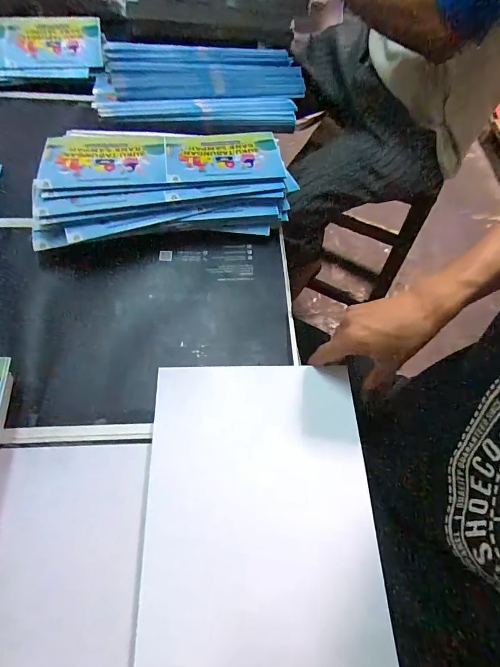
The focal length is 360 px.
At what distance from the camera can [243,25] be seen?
27.21 inches

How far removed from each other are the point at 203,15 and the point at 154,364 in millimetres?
680

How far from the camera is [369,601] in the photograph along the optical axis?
322mm

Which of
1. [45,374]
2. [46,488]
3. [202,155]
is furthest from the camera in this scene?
[202,155]

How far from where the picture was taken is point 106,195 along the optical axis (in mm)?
437

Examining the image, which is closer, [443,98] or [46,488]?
[46,488]

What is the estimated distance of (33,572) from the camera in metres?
0.332

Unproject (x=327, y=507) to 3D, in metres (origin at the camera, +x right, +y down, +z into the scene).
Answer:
(0.080, 0.178, 0.367)

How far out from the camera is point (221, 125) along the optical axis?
1.849ft

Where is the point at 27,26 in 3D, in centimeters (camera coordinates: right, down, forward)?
(-38.0, -52.4, 61.3)

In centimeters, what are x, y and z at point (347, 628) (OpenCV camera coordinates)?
(8.5, 25.7, 31.3)

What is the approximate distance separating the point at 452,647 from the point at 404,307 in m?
0.287

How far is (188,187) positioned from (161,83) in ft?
0.790

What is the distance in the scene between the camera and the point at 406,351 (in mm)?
355

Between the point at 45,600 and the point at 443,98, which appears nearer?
the point at 45,600

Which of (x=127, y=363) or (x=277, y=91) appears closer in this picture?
(x=127, y=363)

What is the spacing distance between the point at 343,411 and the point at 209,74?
54.9 centimetres

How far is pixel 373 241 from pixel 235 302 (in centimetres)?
116.5

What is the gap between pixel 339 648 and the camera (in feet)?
1.000

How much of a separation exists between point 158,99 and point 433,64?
0.457 m

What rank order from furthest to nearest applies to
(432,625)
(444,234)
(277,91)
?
(444,234) > (277,91) > (432,625)

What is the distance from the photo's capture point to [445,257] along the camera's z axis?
1707 millimetres

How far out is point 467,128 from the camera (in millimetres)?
715
